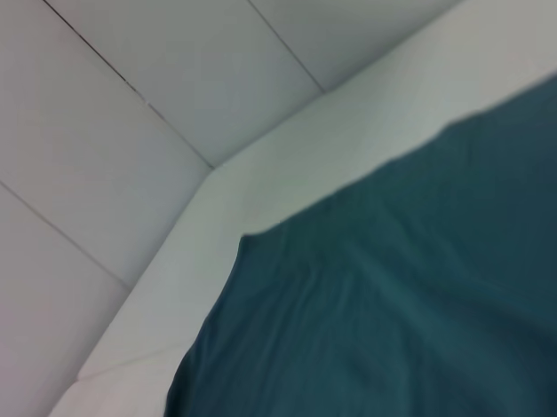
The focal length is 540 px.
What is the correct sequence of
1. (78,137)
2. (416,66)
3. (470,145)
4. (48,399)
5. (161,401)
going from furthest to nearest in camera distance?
1. (78,137)
2. (48,399)
3. (416,66)
4. (161,401)
5. (470,145)

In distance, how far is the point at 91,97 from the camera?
45.94 inches

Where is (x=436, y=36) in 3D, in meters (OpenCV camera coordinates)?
(0.246, -0.268, 0.845)

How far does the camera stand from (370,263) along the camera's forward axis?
0.518 meters

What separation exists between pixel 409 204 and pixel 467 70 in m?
0.238

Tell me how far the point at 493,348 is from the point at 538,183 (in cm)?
15.8

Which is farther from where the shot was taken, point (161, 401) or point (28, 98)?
point (28, 98)

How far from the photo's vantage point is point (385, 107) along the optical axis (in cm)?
78.8

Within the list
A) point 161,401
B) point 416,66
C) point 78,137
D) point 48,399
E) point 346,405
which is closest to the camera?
point 346,405

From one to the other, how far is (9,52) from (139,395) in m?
0.737

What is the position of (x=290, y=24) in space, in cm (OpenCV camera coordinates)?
(2.3, -34.2, 100.5)

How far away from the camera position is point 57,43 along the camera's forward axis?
1141 millimetres

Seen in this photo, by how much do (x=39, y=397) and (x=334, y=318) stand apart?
67.1 cm

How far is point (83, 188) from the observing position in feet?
3.609

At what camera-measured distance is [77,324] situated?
1.016 metres

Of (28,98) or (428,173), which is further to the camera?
(28,98)

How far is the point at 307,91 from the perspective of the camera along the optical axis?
109.3 cm

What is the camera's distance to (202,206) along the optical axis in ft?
3.776

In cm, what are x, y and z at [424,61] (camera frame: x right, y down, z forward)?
(21.7, -22.0, 80.8)

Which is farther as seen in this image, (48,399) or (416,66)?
(48,399)

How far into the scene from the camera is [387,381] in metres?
0.389

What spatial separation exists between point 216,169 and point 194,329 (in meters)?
0.654

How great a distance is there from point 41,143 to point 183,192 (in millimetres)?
326
